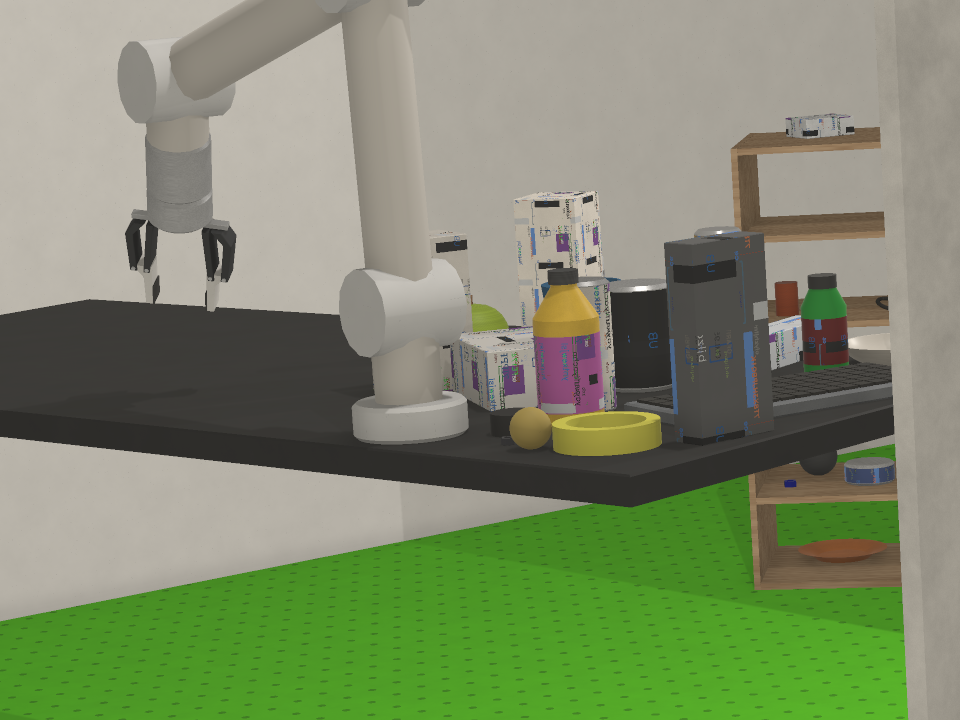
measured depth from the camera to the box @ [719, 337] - 2.98 metres
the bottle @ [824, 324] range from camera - 3.30 metres
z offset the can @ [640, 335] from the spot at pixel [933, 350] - 0.67 metres
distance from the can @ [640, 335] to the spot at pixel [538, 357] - 0.21 metres
